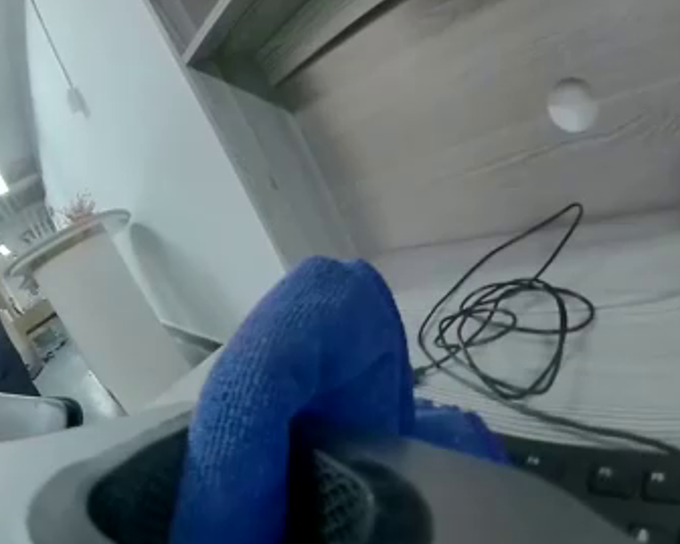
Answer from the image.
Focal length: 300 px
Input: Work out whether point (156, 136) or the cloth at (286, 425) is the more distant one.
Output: Point (156, 136) is deeper.
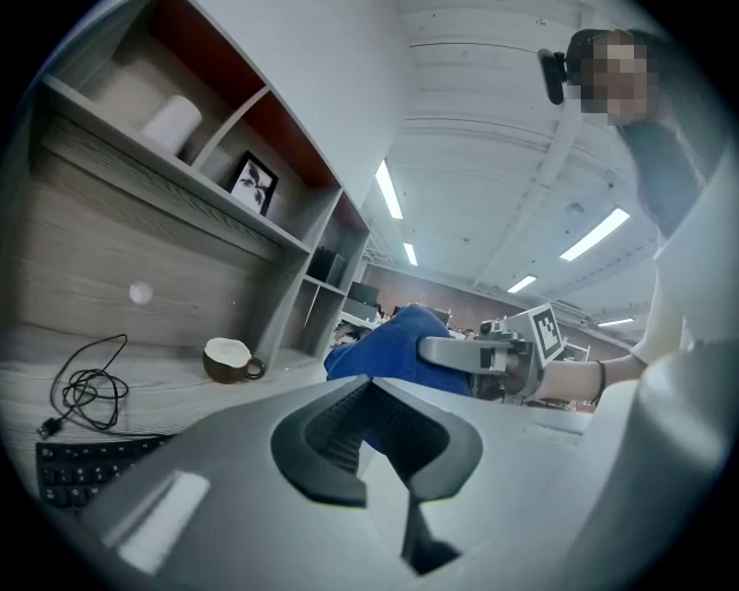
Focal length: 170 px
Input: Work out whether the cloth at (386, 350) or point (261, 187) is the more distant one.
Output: Point (261, 187) is deeper.
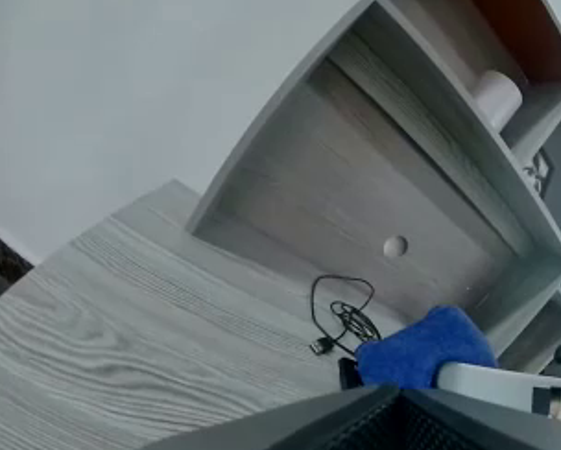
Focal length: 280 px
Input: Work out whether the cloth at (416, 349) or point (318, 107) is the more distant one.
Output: Point (318, 107) is deeper.
